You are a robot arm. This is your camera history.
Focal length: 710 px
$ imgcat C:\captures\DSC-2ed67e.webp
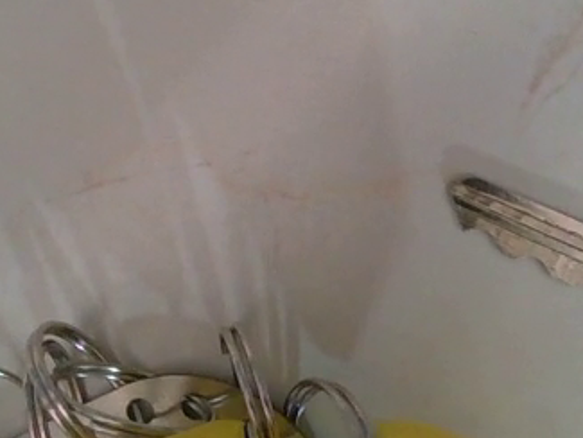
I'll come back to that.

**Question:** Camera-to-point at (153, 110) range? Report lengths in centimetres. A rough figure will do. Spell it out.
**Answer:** Ten centimetres.

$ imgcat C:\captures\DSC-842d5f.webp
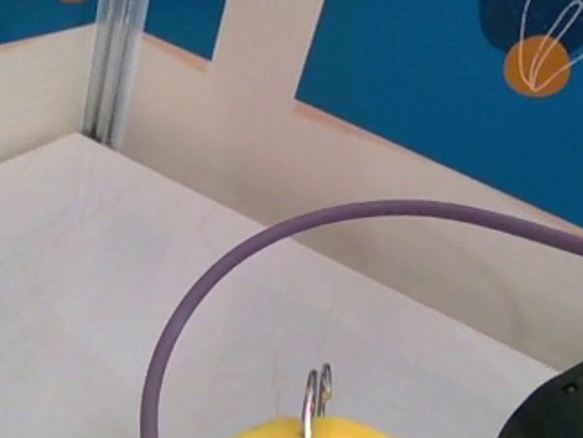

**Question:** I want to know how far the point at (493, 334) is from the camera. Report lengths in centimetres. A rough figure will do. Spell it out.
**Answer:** Eighty centimetres.

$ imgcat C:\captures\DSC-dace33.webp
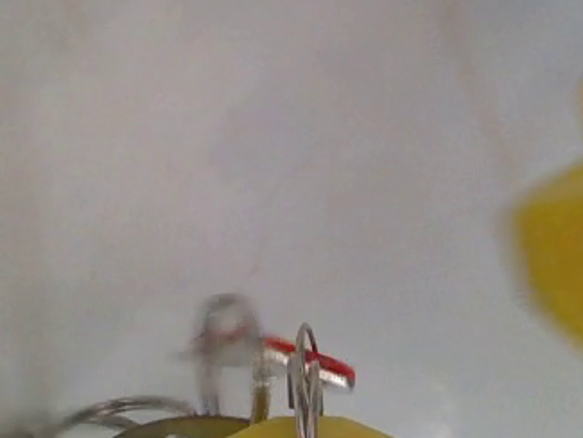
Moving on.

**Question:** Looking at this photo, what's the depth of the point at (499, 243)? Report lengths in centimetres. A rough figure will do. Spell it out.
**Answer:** Twenty-one centimetres.

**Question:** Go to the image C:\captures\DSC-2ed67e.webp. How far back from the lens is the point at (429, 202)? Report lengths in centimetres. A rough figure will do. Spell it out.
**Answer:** Ten centimetres.

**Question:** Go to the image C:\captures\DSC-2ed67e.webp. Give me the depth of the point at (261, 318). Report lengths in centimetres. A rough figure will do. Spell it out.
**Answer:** Ten centimetres.

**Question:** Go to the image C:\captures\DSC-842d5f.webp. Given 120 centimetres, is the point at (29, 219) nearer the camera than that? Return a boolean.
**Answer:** True

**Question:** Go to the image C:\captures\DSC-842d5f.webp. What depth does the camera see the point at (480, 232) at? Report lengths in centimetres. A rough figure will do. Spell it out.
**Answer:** Seventy-six centimetres.

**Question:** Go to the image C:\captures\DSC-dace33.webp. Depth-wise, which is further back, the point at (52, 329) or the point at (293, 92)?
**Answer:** The point at (293, 92).

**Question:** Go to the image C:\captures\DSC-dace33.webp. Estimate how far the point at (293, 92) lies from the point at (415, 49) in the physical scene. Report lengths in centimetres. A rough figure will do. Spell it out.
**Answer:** Four centimetres.

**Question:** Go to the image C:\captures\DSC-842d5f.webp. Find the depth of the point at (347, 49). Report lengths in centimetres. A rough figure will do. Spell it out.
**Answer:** Seventy-five centimetres.

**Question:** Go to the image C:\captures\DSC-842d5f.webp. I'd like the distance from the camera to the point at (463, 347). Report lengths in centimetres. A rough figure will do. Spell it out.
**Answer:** Seventy centimetres.

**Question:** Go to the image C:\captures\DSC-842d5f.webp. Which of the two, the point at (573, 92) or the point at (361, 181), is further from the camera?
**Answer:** The point at (361, 181).

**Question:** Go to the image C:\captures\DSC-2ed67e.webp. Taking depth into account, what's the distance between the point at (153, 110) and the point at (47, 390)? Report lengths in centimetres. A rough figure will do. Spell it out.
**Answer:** Five centimetres.

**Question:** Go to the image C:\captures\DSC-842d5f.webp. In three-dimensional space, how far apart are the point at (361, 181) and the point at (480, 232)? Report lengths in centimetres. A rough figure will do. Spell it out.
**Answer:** Fourteen centimetres.

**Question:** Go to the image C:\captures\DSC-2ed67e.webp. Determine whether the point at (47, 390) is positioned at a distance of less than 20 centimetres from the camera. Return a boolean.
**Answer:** True

